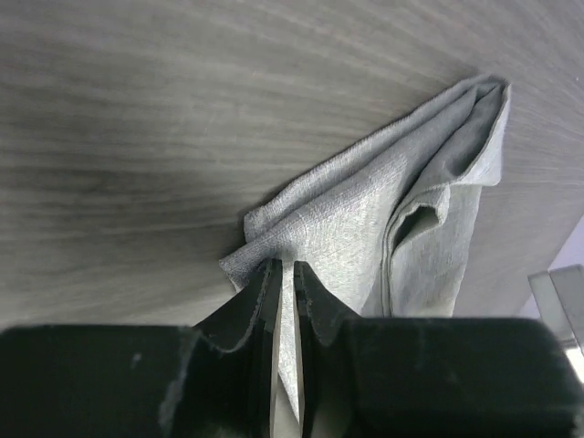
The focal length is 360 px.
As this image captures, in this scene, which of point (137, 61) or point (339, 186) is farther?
point (339, 186)

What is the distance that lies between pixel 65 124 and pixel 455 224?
0.23 metres

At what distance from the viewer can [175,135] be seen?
0.10 meters

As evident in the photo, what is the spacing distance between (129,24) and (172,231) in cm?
6.0

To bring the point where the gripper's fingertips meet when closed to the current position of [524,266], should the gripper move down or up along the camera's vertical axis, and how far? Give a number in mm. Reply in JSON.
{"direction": "down", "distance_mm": 47}

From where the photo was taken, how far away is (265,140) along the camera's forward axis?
4.86 inches

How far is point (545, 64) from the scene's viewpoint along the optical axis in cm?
23.1

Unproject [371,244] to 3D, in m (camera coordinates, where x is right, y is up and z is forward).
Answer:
(0.040, -0.012, 0.184)

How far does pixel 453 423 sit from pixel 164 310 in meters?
0.12

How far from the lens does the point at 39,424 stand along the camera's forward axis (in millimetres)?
29

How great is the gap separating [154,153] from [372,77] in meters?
0.09

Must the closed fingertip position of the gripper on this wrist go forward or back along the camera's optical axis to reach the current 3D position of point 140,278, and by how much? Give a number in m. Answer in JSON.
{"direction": "back", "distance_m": 0.031}

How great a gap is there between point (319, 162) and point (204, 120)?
0.177 ft

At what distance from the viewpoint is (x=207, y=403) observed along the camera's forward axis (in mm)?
40

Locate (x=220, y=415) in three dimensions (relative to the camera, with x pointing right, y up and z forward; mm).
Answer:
(-10, -26, 47)

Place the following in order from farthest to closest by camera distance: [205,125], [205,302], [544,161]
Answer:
[544,161]
[205,302]
[205,125]

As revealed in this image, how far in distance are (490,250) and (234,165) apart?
1.064ft

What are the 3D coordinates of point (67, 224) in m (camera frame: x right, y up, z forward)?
(-0.061, -0.001, 0.096)

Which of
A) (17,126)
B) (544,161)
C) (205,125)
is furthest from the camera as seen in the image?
(544,161)

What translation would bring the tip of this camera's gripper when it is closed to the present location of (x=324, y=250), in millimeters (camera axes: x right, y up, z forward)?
(17, 5, 12)

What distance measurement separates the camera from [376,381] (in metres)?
0.03

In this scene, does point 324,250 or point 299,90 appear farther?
point 324,250

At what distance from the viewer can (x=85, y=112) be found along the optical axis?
0.09 m

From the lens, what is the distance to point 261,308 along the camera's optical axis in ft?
0.29

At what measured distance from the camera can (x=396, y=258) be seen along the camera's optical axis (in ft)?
0.70

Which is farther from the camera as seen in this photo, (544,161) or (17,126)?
(544,161)

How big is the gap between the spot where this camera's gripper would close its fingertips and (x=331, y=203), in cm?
3.2
